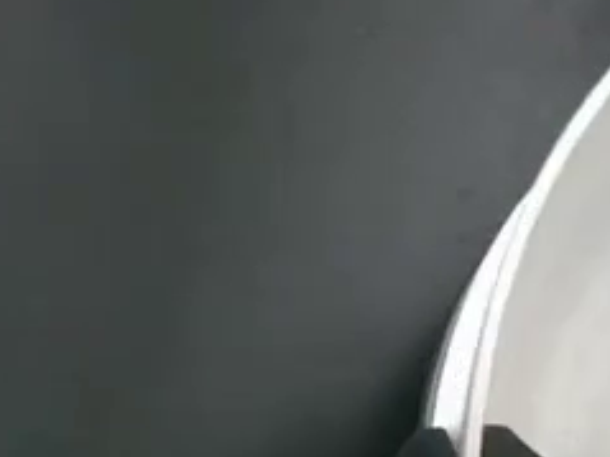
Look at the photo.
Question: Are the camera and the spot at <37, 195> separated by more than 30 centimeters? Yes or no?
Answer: No.

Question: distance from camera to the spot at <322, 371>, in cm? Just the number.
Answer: 21.2

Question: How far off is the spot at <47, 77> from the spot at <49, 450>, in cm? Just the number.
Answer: 9.9

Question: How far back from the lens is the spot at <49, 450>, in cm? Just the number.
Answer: 20.8

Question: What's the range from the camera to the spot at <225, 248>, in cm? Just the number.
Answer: 22.1

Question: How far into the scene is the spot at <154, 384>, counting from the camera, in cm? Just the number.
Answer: 21.2

